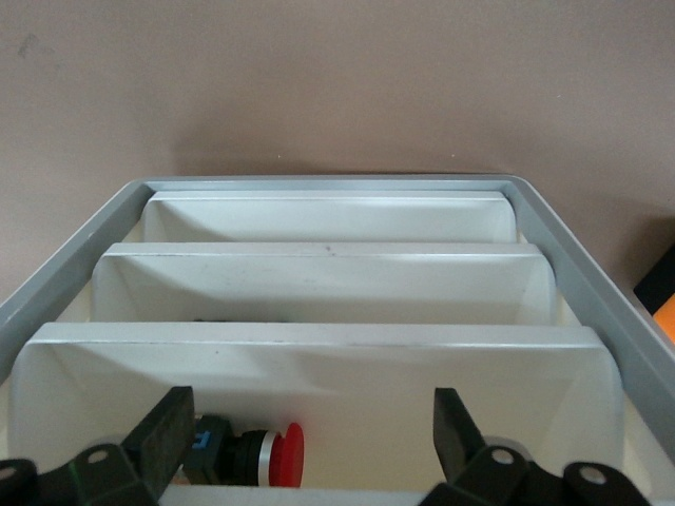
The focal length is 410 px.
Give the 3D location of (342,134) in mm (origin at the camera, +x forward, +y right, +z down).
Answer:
(286, 1, -86)

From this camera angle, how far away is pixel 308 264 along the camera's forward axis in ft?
0.780

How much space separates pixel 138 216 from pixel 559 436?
280 millimetres

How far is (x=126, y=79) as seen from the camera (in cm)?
27.7

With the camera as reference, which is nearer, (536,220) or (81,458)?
(81,458)

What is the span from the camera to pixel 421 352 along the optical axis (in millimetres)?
179

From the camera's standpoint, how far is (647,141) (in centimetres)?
27.1

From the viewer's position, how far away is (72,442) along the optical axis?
197 mm

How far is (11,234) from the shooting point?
1.184ft

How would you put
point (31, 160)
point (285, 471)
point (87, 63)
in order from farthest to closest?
point (31, 160) > point (87, 63) > point (285, 471)

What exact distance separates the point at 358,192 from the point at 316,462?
0.174 meters

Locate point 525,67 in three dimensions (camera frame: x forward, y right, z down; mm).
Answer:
(253, 115, -118)

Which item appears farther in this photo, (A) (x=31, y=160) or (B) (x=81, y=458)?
(A) (x=31, y=160)

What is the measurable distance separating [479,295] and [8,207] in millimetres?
384

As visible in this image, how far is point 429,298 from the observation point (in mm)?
246

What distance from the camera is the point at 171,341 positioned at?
0.183m

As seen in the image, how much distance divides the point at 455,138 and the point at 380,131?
5.2 centimetres

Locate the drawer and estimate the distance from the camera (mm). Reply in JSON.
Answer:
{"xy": [317, 369], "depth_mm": 190}
